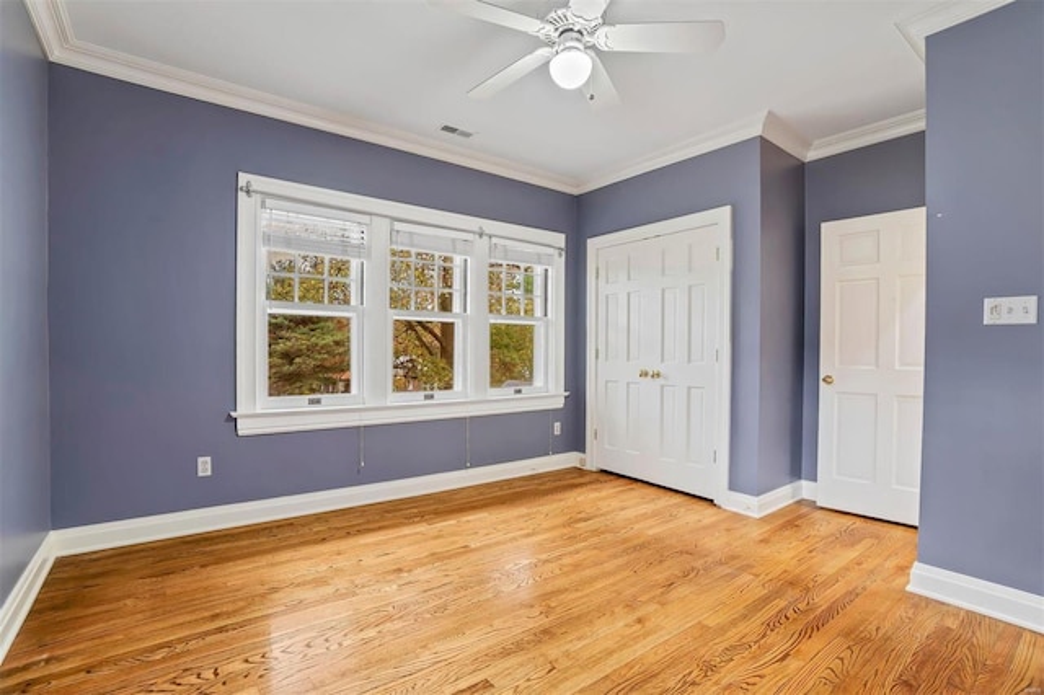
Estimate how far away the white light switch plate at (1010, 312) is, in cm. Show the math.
Edge pixels: (982, 311), (1038, 309)
Physical size ≈ 23.3 cm
Size in the image = √((1038 - 982)² + (311 - 309)²) = 56 px
Focal length ≈ 500 px
Distance from the camera = focal length · physical size / size in the image = 500 · 23.3 / 56 = 208.0 cm
